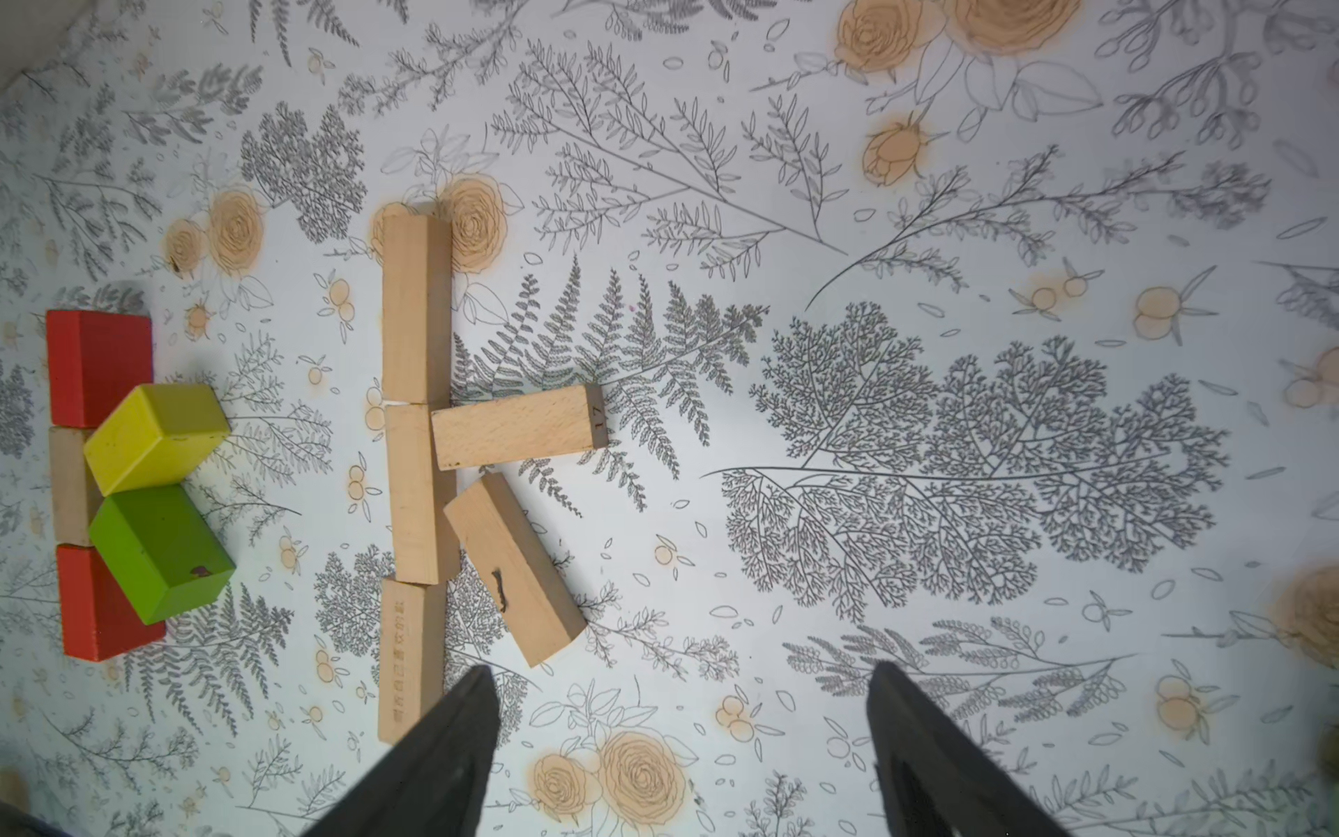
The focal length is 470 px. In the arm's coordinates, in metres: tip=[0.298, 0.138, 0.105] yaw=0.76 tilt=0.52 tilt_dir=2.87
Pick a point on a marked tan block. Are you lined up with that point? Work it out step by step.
Marked tan block: at (513, 565)
Where the gripper would land: (745, 552)
Offset right in the image: about -0.097 m
Offset up in the image: about -0.011 m
Image right, in the arm's axes = (cos(yaw), sin(yaw)) = (cos(0.76), sin(0.76)) = (0.725, 0.689)
Image up, in the arm's axes = (-sin(yaw), cos(yaw)) = (-0.689, 0.725)
Move = offset right * image right + offset up * image up = -0.097 * (0.725, 0.689) + (-0.011) * (-0.689, 0.725) = (-0.063, -0.075) m
New position = tip + move = (0.298, 0.138) + (-0.063, -0.075) = (0.235, 0.063) m
Length of the move = sqrt((-0.063)^2 + (-0.075)^2) = 0.098 m
Lined up (within 0.02 m)? 0.098 >= 0.02, so no
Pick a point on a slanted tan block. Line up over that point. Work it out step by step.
Slanted tan block: at (420, 486)
Where the gripper would land: (745, 552)
Offset right in the image: about -0.143 m
Offset up in the image: about 0.019 m
Image right, in the arm's axes = (cos(yaw), sin(yaw)) = (cos(0.76), sin(0.76)) = (0.725, 0.689)
Image up, in the arm's axes = (-sin(yaw), cos(yaw)) = (-0.689, 0.725)
Move = offset right * image right + offset up * image up = -0.143 * (0.725, 0.689) + 0.019 * (-0.689, 0.725) = (-0.117, -0.085) m
New position = tip + move = (0.298, 0.138) + (-0.117, -0.085) = (0.181, 0.053) m
Length of the move = sqrt((-0.117)^2 + (-0.085)^2) = 0.145 m
Lined up already (within 0.02 m)? 0.145 >= 0.02, so no
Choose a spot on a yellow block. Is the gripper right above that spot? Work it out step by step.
Yellow block: at (164, 428)
Where the gripper would land: (745, 552)
Offset right in the image: about -0.288 m
Offset up in the image: about 0.042 m
Image right, in the arm's axes = (cos(yaw), sin(yaw)) = (cos(0.76), sin(0.76)) = (0.725, 0.689)
Image up, in the arm's axes = (-sin(yaw), cos(yaw)) = (-0.689, 0.725)
Move = offset right * image right + offset up * image up = -0.288 * (0.725, 0.689) + 0.042 * (-0.689, 0.725) = (-0.238, -0.168) m
New position = tip + move = (0.298, 0.138) + (-0.238, -0.168) = (0.060, -0.030) m
Length of the move = sqrt((-0.238)^2 + (-0.168)^2) = 0.291 m
Lined up (within 0.02 m)? 0.291 >= 0.02, so no
